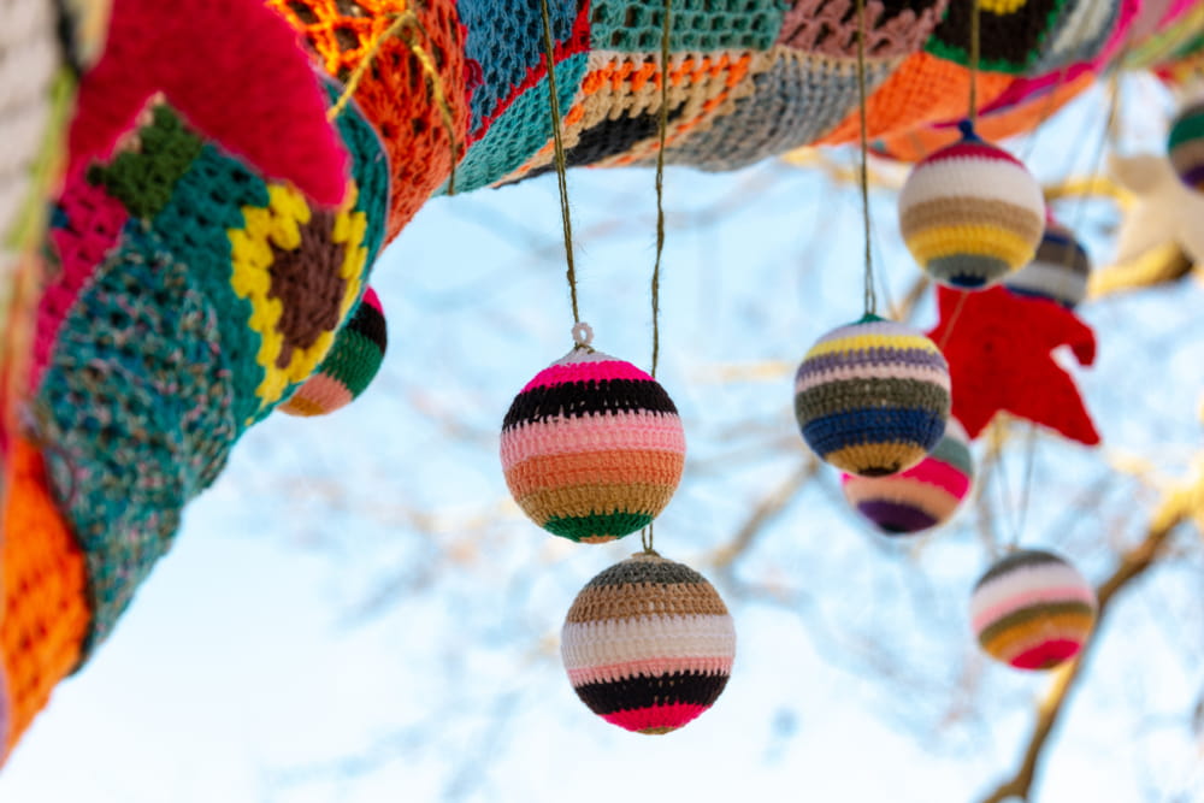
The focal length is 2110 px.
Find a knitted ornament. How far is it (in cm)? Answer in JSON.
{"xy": [592, 446], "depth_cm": 89.3}
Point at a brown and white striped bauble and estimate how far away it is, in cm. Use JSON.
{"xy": [648, 644], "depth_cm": 95.1}
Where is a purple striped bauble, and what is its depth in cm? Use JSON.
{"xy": [1032, 610], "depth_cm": 134.4}
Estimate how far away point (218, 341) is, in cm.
76.2
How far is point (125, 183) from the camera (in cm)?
75.1
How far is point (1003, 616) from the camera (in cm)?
135.8
